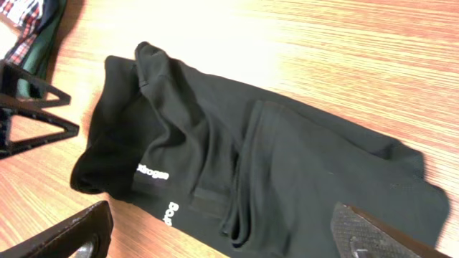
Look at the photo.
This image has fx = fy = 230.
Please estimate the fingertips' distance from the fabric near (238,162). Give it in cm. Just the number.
13.6
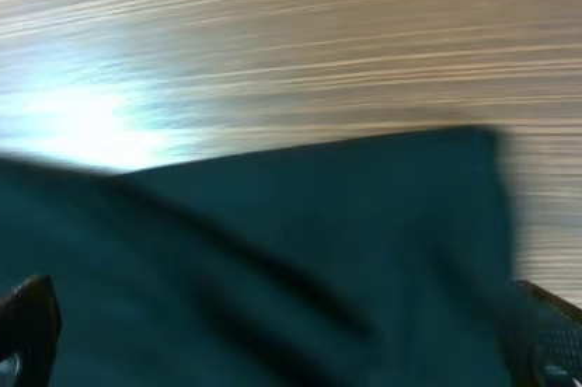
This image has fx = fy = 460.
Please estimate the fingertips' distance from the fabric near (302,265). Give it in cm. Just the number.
10.2
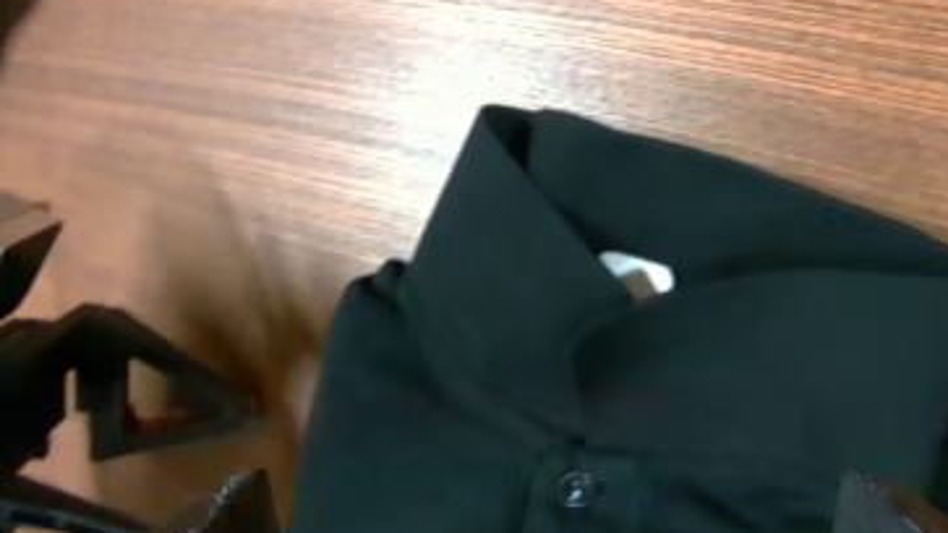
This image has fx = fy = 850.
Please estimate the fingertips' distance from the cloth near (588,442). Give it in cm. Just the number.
17.1
